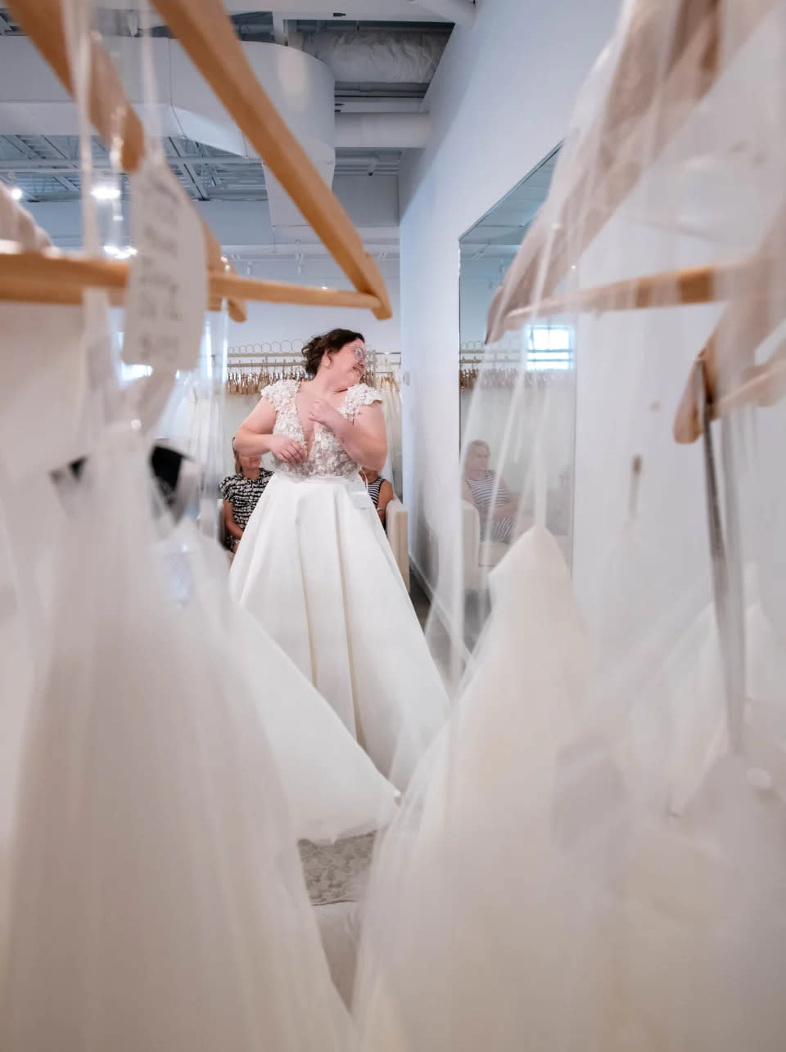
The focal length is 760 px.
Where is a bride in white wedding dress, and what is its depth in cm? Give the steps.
Position in the image: (336, 556)
Edges: (305, 348), (399, 787)
Span in the image = sqrt((399 - 305)^2 + (787 - 348)^2) = 449 px
Real span: about 141.9 cm
Distance = focal length * real span / span in the image = 760 * 141.9 / 449 = 240.2 cm
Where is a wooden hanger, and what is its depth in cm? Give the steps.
Position in the image: (656, 289)
Edges: (510, 315), (765, 272)
Span in the image = sqrt((765 - 510)^2 + (315 - 272)^2) = 259 px
Real span: about 27.1 cm
Distance = focal length * real span / span in the image = 760 * 27.1 / 259 = 79.5 cm
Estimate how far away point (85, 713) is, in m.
0.75
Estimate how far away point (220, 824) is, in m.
0.80
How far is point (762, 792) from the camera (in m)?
0.81
